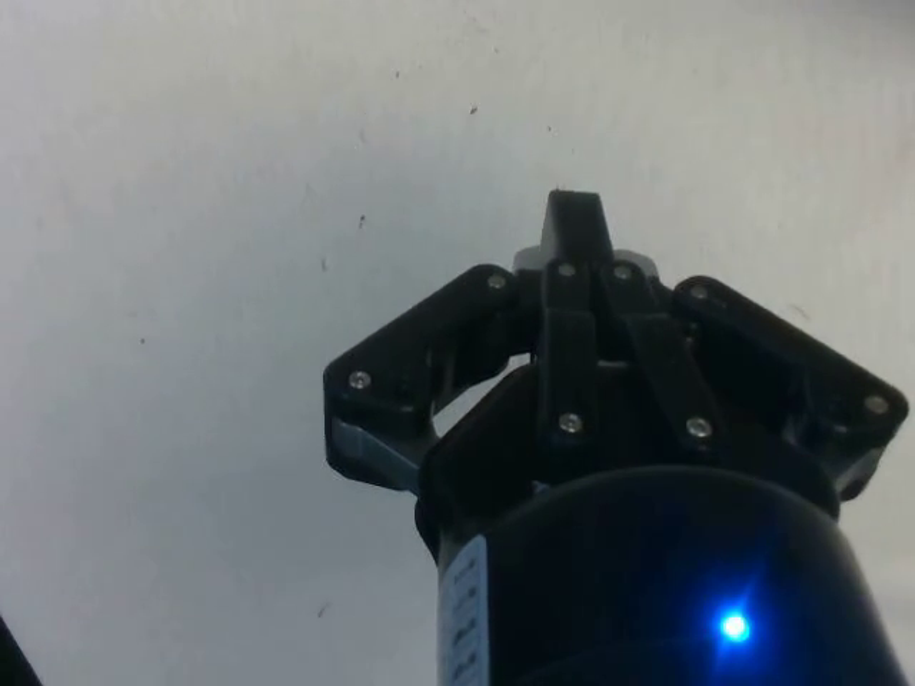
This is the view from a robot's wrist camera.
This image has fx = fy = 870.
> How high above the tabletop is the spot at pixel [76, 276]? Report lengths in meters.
It's 0.000 m up.
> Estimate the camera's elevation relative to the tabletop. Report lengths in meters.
It's 0.420 m up.
